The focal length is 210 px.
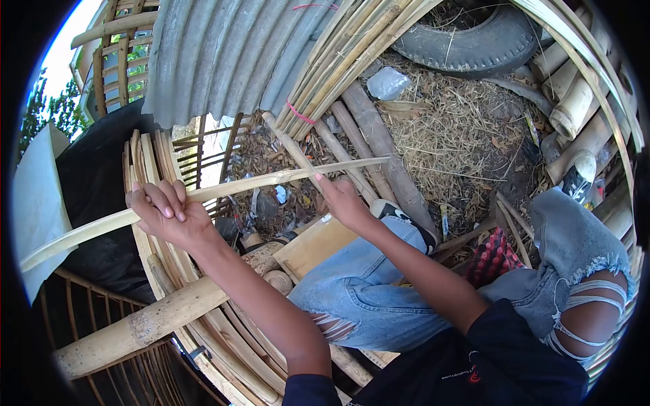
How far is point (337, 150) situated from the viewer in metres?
0.81

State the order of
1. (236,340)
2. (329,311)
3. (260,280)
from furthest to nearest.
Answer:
(236,340)
(329,311)
(260,280)

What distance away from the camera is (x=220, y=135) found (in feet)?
11.18

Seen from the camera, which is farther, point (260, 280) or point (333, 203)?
point (333, 203)

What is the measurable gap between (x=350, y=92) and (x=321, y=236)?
50.9cm

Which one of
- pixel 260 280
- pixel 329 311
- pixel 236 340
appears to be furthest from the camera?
pixel 236 340

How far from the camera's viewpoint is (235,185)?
0.27m

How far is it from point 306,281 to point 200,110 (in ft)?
2.50

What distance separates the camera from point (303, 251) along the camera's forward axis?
0.63 m

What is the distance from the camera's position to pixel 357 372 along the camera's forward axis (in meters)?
0.55

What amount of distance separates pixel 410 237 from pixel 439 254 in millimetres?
262

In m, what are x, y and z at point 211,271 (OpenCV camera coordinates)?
(-0.150, 0.089, 0.215)

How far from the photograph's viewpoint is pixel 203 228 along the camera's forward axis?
216mm

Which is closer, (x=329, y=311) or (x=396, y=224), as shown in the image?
(x=329, y=311)

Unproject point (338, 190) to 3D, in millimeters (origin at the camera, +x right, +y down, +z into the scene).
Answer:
(10, -16, 365)

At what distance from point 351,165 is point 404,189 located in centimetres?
26.1

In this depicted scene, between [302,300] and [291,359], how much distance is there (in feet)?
0.37

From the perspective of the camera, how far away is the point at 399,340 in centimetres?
34.6

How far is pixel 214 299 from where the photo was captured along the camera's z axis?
1.348 ft

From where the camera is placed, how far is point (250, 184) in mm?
292

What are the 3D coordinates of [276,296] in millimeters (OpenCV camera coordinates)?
(-80, 140, 269)

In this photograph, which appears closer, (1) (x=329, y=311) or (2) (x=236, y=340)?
(1) (x=329, y=311)

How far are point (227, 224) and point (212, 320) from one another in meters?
1.64
